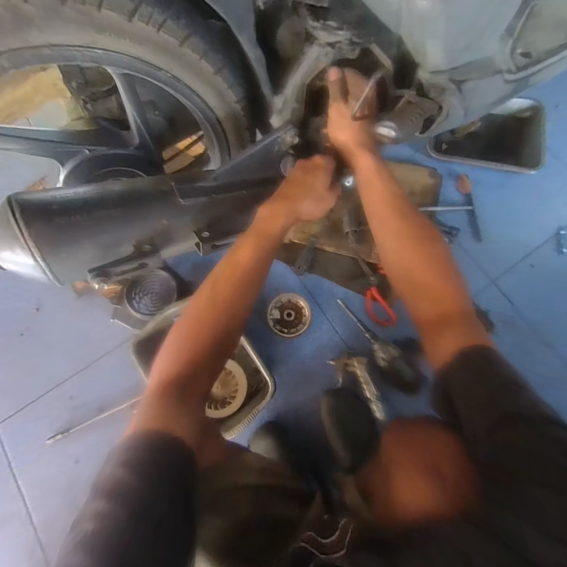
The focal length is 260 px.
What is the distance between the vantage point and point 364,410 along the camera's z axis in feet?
1.883

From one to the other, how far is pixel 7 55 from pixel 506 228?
3.308 ft

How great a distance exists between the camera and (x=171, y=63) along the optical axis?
307mm

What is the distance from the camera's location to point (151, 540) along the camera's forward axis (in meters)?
0.187

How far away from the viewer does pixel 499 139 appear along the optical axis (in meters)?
0.767

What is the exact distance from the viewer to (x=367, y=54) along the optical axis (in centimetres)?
34.4

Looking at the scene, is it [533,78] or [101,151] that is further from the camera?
[533,78]

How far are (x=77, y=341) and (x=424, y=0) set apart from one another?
2.869 ft

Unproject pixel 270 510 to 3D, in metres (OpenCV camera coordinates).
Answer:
(-0.015, 0.270, 0.309)

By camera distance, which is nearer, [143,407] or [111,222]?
[143,407]

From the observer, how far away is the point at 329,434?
0.558 m

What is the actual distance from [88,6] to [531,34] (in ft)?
2.112

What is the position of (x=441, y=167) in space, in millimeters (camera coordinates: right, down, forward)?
(458, -336, 754)

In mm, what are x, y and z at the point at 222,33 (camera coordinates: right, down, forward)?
(-79, -320, 333)

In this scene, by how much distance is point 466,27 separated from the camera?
25.6 centimetres

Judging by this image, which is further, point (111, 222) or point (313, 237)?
point (313, 237)

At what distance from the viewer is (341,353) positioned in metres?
0.637

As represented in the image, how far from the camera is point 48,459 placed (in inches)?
24.77

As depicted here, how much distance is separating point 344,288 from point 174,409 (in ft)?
1.667

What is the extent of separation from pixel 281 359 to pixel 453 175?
0.704 metres

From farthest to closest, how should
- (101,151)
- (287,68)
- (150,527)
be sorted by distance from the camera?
(287,68) > (101,151) > (150,527)

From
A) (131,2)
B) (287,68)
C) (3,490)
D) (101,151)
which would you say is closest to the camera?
(131,2)

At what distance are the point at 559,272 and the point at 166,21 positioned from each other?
0.989m
